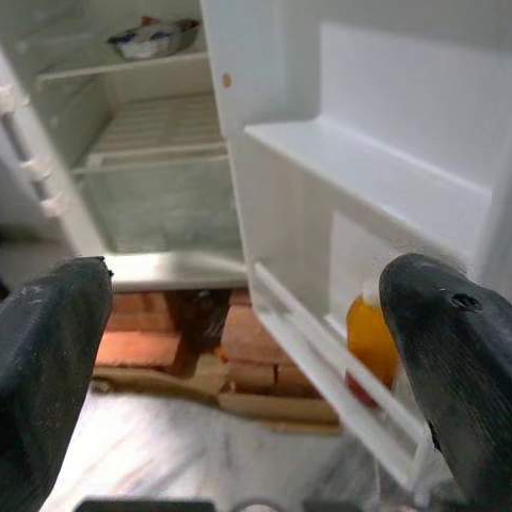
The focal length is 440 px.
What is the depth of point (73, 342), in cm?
7.7
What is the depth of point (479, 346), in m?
0.066
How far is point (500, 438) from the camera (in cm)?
6.2
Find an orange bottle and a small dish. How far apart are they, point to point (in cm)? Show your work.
Orange bottle: pixel (373, 341), depth ≈ 47.3 cm
Small dish: pixel (153, 36), depth ≈ 67.1 cm
Difference in the image plane ≈ 51.3 cm
Depth difference = 67.1 − 47.3 = 19.8 cm
Distance = √(difference in the image plane² + depth difference²) = √(51.3² + 19.8²) = 55.0 cm
